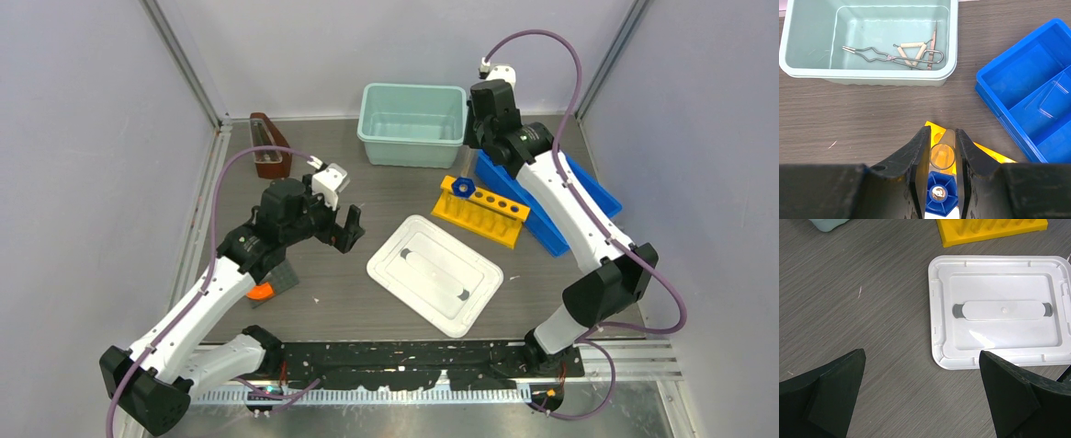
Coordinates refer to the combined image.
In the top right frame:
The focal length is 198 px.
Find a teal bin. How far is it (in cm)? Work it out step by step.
Pixel: (865, 75)
Opposite edges: (781, 40), (956, 43)
Size in the image = sqrt((956 - 781)^2 + (43 - 40)^2) = 175 px
True size: about 29.1 cm
Depth = focal length * true size / size in the image = 198 * 29.1 / 175 = 32.9 cm
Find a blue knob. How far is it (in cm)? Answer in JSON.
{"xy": [940, 194], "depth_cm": 24.7}
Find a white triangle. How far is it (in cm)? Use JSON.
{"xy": [912, 51], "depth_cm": 46.4}
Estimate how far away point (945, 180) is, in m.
0.249
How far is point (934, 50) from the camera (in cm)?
45.3
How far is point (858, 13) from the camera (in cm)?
45.8
